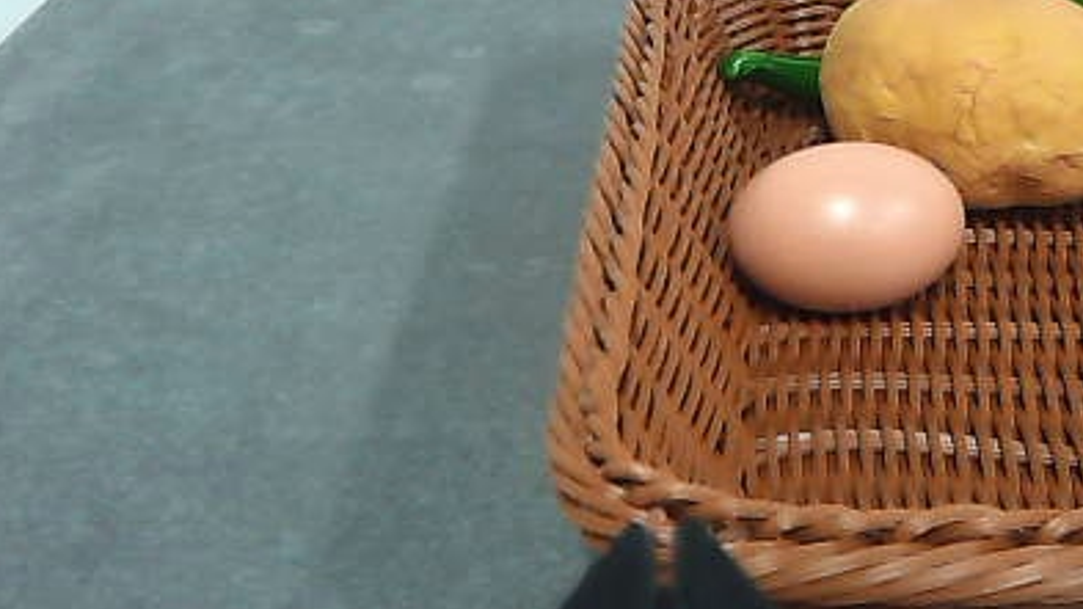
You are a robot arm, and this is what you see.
Would the gripper, opening to 0.02 metres, be too small for the egg near (844, 227)? Answer: Yes.
Does the egg near (844, 227) have to shift right or left so it's in the horizontal middle of the photo? Answer: left
